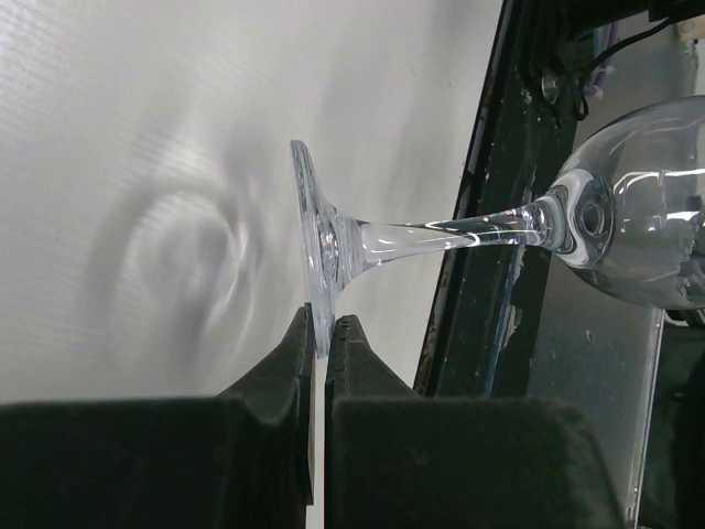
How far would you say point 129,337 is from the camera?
0.503 ft

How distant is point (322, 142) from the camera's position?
8.23 inches

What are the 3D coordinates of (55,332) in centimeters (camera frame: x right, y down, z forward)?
(-9.7, 2.0, 13.8)

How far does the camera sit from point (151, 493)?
2.9 centimetres

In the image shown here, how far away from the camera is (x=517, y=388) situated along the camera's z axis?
1.166 feet

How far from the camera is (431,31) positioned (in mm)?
263

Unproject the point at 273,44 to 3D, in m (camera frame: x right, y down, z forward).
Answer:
(-0.036, -0.099, 0.188)

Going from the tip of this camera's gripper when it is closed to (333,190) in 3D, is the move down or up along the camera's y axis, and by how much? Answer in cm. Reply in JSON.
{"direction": "up", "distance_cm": 5.8}

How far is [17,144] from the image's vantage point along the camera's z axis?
0.425ft

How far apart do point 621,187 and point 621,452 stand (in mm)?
580

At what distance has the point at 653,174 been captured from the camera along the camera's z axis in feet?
0.442

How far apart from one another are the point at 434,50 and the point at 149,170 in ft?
0.637

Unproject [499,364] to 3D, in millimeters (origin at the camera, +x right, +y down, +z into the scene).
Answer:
(112, 73, 333)

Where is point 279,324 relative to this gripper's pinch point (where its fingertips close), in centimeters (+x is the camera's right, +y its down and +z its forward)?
(-2.8, 0.6, 4.7)

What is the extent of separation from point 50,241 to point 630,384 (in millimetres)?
677

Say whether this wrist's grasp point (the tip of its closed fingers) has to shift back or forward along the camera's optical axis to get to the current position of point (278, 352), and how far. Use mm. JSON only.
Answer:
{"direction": "back", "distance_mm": 47}

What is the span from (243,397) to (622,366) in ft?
2.028

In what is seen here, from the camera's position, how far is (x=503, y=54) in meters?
0.326

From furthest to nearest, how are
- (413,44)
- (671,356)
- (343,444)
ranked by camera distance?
(671,356)
(413,44)
(343,444)

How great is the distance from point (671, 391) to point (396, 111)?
836 mm

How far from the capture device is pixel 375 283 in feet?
0.782

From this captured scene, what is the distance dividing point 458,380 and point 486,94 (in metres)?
0.207

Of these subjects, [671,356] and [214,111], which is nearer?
[214,111]

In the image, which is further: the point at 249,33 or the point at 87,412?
the point at 249,33

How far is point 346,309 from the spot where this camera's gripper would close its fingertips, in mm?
75

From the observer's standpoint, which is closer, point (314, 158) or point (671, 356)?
point (314, 158)

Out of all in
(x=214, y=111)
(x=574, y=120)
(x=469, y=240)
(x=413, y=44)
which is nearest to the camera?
(x=469, y=240)
